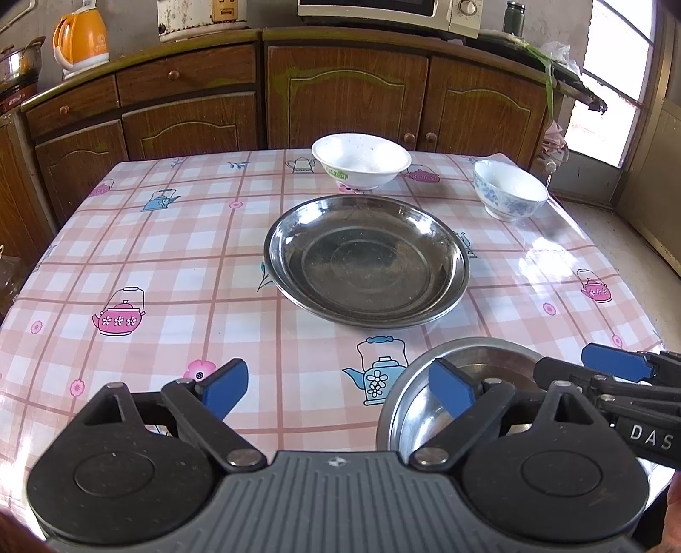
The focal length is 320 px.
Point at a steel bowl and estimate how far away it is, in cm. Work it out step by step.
Position in the image: (358, 260)
Edges: (264, 250), (469, 272)
Size in the image = √((469 − 264)² + (272 − 250)²) = 206 px
Real size ≈ 20.7 cm
Distance = focal length × real size / size in the image = 320 × 20.7 / 206 = 32.2 cm
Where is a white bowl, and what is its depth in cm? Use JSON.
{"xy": [509, 200], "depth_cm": 38.7}
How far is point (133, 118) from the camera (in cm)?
59.0
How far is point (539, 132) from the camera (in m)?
0.688
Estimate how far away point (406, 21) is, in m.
0.549
